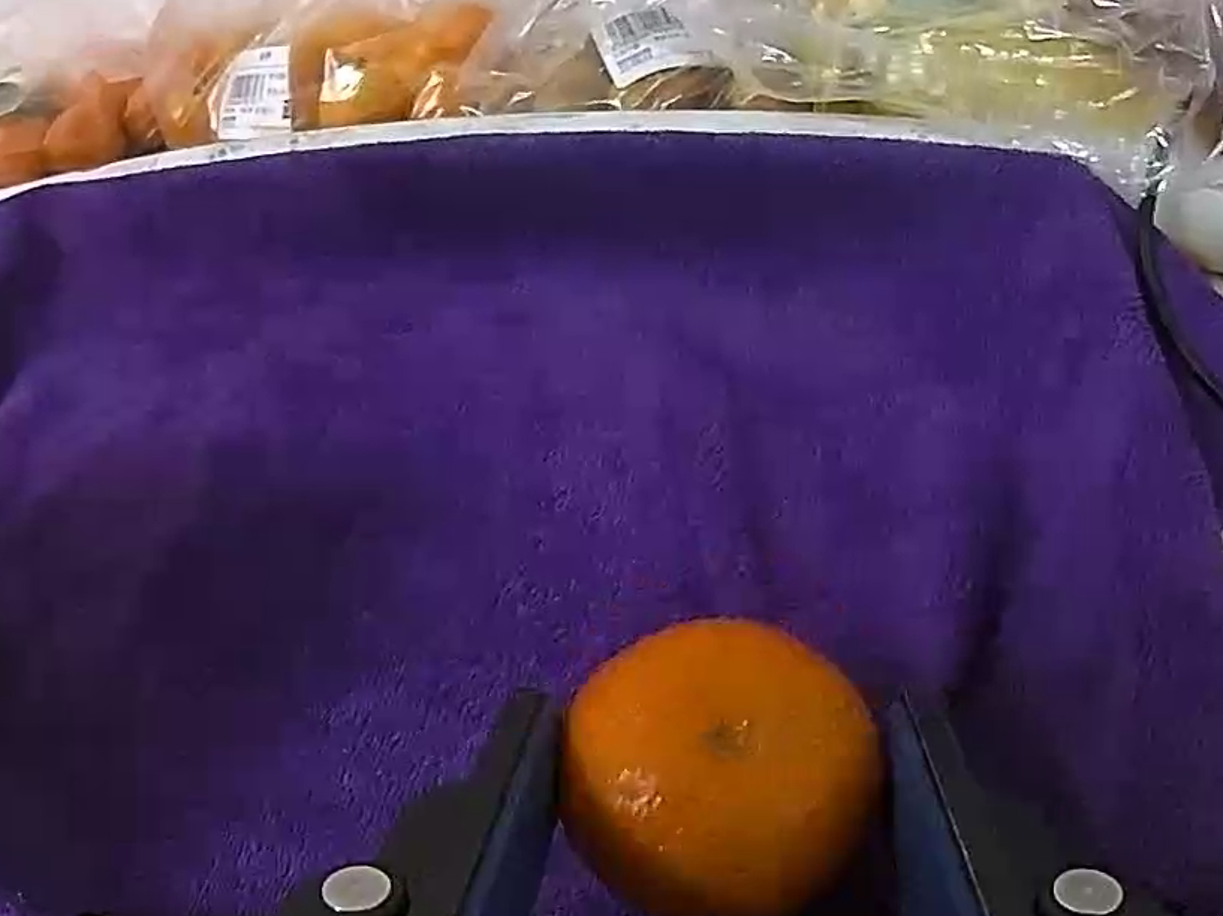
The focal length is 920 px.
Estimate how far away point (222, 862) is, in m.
0.13
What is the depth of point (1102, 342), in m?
0.16
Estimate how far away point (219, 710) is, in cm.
14.9
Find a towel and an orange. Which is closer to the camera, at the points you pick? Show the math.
Towel: at (286, 458), depth ~ 19.3 cm
Orange: at (719, 789), depth ~ 9.8 cm
Depths: 9.8 < 19.3
Answer: orange
